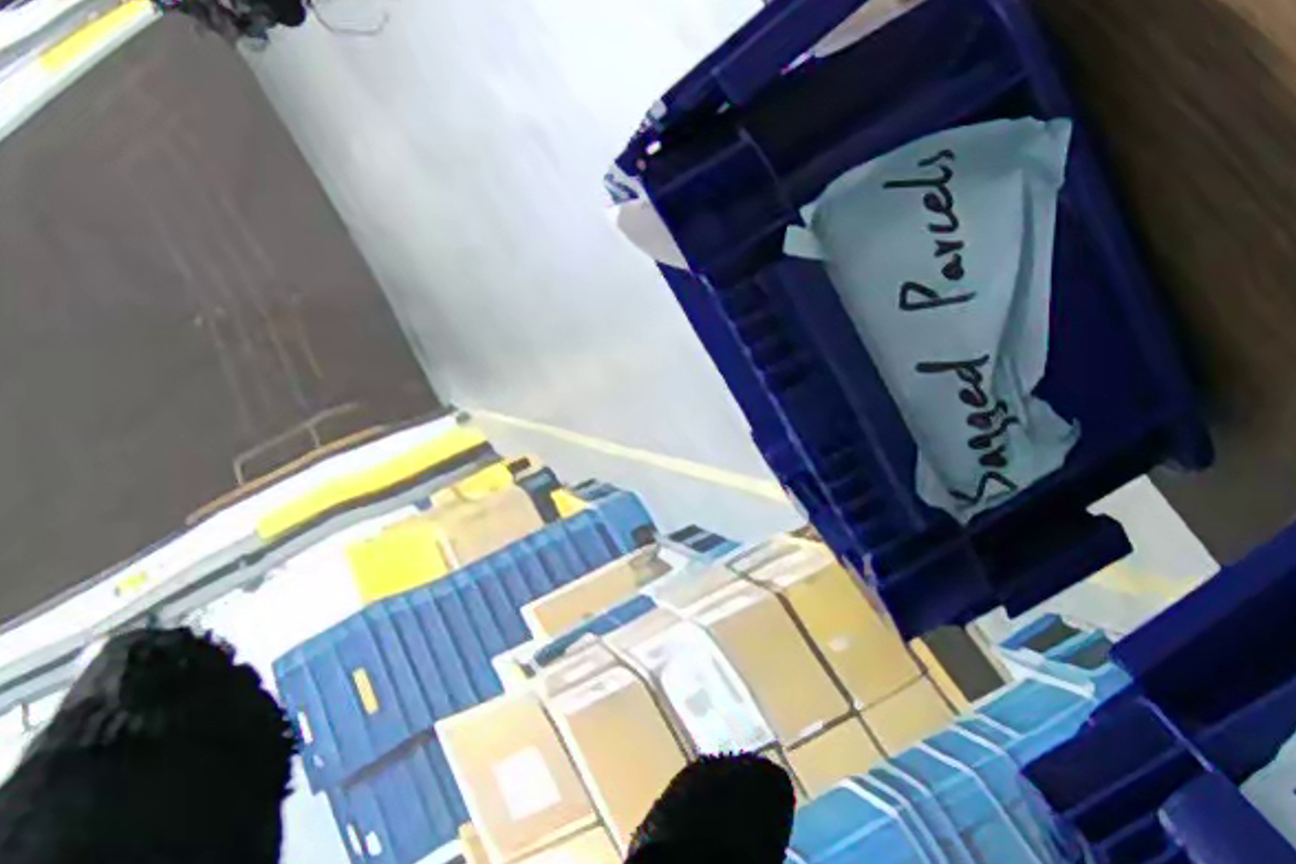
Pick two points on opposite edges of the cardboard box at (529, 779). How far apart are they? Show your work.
Real span ≈ 5.4 cm
Edge pixels: (470, 809), (569, 760)
Span in pixels = √((569 - 470)² + (809 - 760)²) = 110 px
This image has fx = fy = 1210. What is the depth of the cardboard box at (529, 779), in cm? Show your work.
Depth = focal length · real span / span in pixels = 1210 · 5.4 / 110 = 59.4 cm
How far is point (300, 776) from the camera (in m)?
0.63
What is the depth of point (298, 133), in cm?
89.3
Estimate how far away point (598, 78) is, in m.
0.86
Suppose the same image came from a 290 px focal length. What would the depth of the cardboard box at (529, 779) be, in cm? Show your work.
Depth = focal length · real span / span in pixels = 290 · 5.4 / 110 = 14.2 cm
